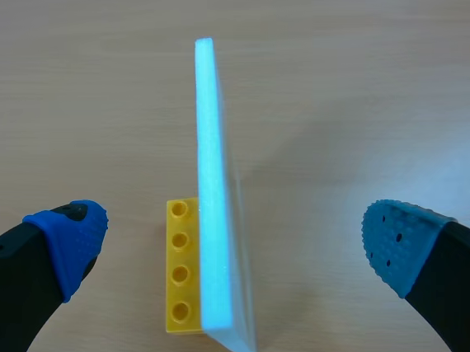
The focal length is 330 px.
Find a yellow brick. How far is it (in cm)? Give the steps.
Position in the image: (182, 246)
Edge pixels: (180, 200), (184, 333)
Size in pixels = √((184 - 180)² + (333 - 200)²) = 133 px
True size ≈ 5.8 cm
Distance from the camera = focal length · true size / size in pixels = 330 · 5.8 / 133 = 14.4 cm
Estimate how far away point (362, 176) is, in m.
0.180
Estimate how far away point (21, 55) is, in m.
0.271
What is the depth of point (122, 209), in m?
0.193
